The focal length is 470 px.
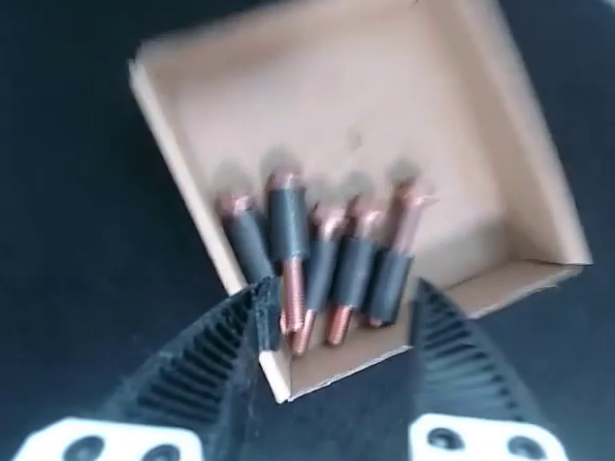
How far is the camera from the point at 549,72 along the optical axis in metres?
0.274

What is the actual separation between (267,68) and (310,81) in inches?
0.92

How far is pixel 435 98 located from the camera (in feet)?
0.847

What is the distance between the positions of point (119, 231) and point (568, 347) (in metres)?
0.259

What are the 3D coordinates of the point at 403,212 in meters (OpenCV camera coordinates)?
(0.053, -0.010, 0.255)

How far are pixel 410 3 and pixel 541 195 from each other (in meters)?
0.121

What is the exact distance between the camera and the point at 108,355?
0.775 feet

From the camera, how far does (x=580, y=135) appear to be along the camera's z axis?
10.92 inches

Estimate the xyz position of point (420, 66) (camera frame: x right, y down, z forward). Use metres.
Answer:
(0.062, -0.090, 0.256)

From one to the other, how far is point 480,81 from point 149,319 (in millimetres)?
209

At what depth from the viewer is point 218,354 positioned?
0.103 m

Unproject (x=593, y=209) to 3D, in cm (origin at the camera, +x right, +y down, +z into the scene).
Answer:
(16.9, -1.2, 27.9)

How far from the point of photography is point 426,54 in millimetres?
255

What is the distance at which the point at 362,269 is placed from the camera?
0.247 m

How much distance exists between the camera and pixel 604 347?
0.280m

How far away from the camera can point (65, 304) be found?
233mm

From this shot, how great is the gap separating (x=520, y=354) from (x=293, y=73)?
0.662ft

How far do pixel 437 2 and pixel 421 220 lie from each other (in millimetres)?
113
